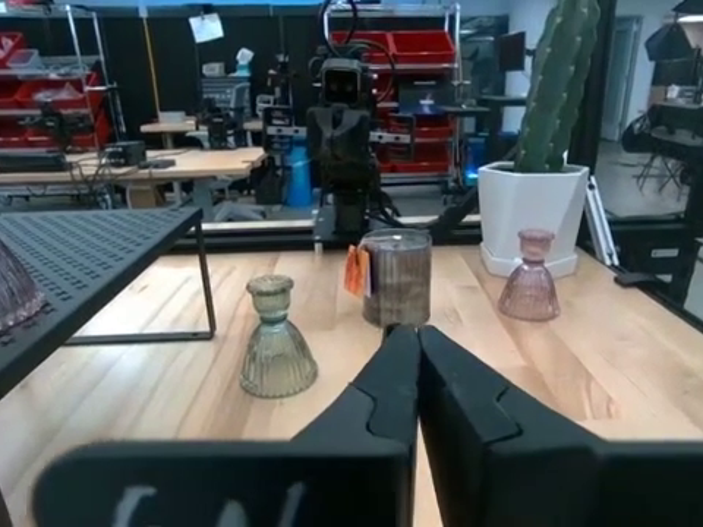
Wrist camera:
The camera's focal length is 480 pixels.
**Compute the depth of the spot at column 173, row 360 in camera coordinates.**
46.9 centimeters

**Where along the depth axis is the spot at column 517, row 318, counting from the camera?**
51.9 centimeters

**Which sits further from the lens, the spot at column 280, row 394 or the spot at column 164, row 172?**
the spot at column 164, row 172

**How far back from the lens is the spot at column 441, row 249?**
74.8 centimeters

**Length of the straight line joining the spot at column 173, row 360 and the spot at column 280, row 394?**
13.2 centimeters

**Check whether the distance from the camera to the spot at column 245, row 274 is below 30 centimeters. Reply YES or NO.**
NO

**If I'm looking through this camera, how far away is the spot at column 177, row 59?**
426.5 centimeters

